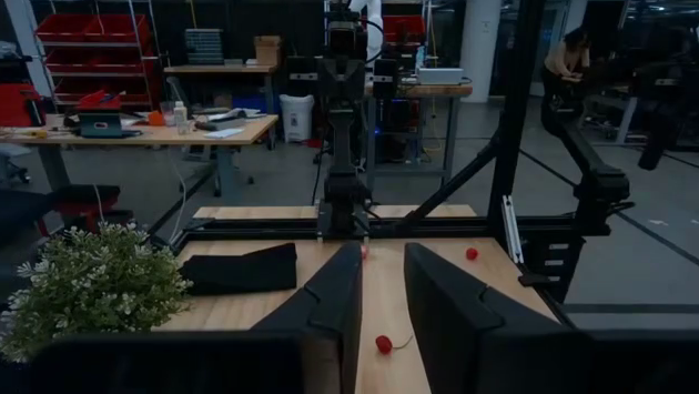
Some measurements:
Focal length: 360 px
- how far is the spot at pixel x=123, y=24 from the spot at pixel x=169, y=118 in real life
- The 3D distance between the spot at pixel x=169, y=118 and the spot at pixel x=123, y=24 comes to 2.57 m.
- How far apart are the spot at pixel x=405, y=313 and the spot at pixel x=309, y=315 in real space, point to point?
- Measured point to point, the spot at pixel x=405, y=313 and the spot at pixel x=309, y=315 are 0.59 m apart.
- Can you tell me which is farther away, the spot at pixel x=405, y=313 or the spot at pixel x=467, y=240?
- Of the spot at pixel x=405, y=313 and the spot at pixel x=467, y=240, the more remote from the camera is the spot at pixel x=467, y=240.
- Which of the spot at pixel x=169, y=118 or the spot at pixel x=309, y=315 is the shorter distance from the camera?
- For the spot at pixel x=169, y=118 versus the spot at pixel x=309, y=315, closer to the camera is the spot at pixel x=309, y=315.
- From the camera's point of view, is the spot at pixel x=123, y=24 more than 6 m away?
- no
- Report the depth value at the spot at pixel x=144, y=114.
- The depth at the spot at pixel x=144, y=114 is 2.45 m.
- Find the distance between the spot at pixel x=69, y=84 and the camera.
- The distance from the camera to the spot at pixel x=69, y=84 comes out to 4.04 m.
